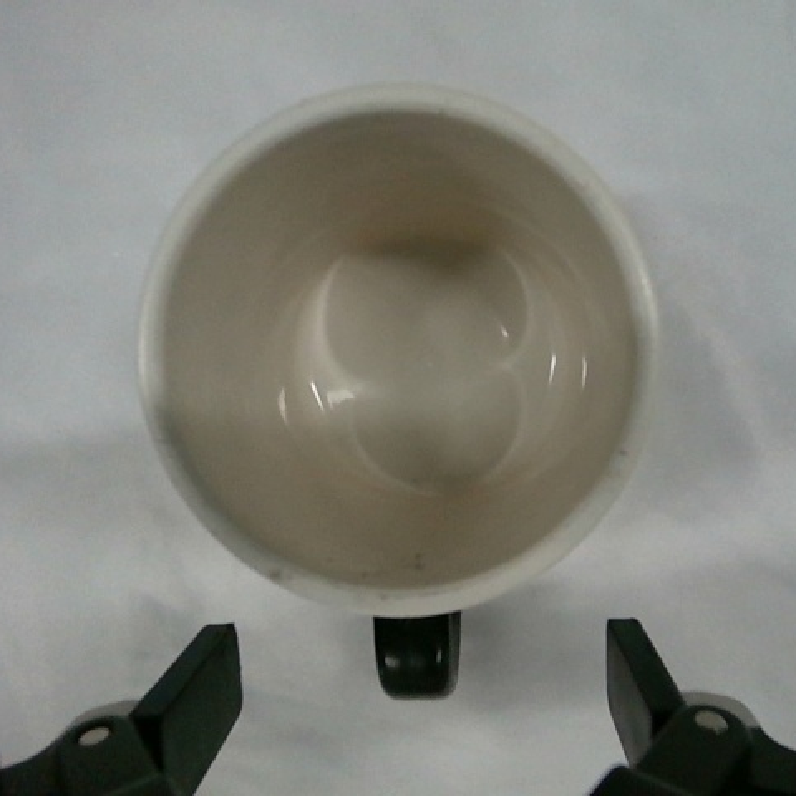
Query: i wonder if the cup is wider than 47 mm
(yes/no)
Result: Yes
